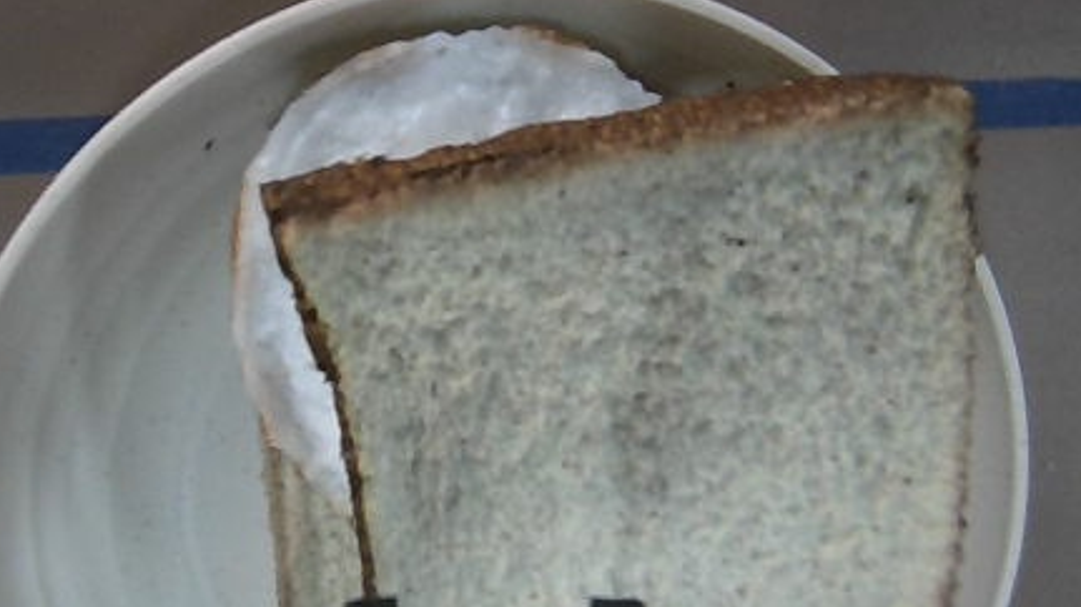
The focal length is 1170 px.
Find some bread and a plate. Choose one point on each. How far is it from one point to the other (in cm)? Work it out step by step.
Bread: pixel (643, 352), depth ≈ 18.3 cm
Plate: pixel (96, 512), depth ≈ 21.5 cm
Gap across the image ≈ 10.0 cm
Depth gap = 21.5 - 18.3 = 3.2 cm
Distance = √(gap across the image² + depth gap²) = √(10.0² + 3.2²) = 10.5 cm
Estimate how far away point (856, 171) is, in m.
0.17
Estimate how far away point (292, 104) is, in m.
0.19
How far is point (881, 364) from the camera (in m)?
0.19
